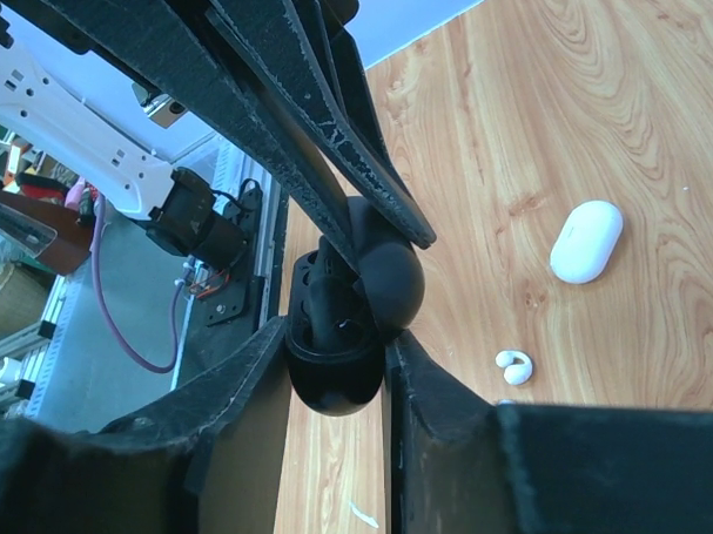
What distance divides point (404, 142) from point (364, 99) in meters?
0.43

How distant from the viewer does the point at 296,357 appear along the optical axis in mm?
116

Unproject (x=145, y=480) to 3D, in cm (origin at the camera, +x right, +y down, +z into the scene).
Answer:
(-2.1, 2.1, 4.9)

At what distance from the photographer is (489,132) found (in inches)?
19.93

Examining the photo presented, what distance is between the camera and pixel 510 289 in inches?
16.17

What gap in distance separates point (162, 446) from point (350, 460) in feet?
1.32

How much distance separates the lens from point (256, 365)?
10.1cm

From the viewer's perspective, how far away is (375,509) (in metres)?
0.39

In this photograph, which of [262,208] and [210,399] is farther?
[262,208]

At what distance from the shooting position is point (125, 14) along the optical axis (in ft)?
0.34

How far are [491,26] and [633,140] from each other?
255 millimetres

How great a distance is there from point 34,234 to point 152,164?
0.56m

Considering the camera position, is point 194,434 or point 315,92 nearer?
point 194,434

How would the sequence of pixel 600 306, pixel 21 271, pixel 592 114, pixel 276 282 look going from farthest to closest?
1. pixel 21 271
2. pixel 276 282
3. pixel 592 114
4. pixel 600 306

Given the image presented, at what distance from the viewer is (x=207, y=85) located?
4.43 inches

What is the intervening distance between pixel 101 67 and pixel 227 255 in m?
0.41

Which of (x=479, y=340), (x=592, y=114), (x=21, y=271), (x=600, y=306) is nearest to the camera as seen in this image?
(x=600, y=306)

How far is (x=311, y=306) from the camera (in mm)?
121

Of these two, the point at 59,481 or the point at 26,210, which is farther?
the point at 26,210

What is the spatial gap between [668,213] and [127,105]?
795 mm

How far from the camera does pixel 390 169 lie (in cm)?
14.1

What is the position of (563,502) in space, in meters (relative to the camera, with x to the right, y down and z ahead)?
(0.012, 0.014, 0.030)

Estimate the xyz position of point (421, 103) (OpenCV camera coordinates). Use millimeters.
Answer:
(76, -191, 592)
